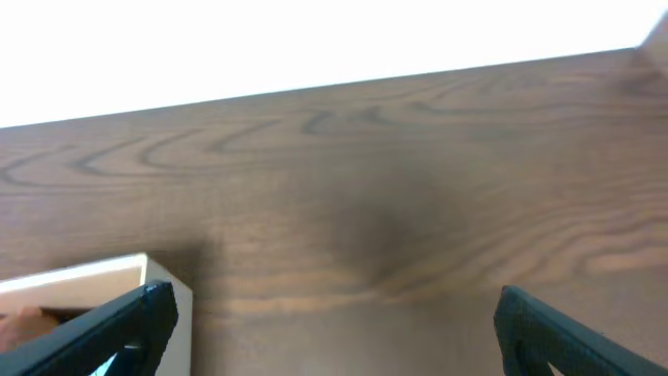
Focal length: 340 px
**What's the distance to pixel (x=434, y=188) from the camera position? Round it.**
17 inches

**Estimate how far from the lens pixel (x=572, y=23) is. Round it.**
20 inches

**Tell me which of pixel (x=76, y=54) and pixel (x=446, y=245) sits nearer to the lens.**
pixel (x=446, y=245)

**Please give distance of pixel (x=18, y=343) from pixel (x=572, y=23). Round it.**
30 inches

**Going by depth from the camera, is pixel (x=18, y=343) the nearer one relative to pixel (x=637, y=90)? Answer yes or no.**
yes

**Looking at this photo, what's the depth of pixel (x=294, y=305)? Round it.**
14 inches

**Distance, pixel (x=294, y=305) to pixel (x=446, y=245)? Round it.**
7 inches

